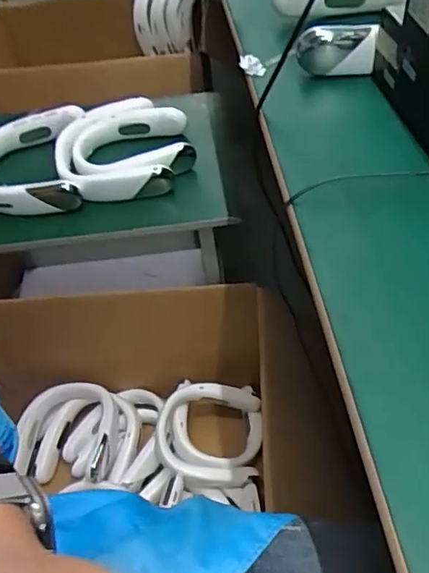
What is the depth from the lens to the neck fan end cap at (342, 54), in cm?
63.1
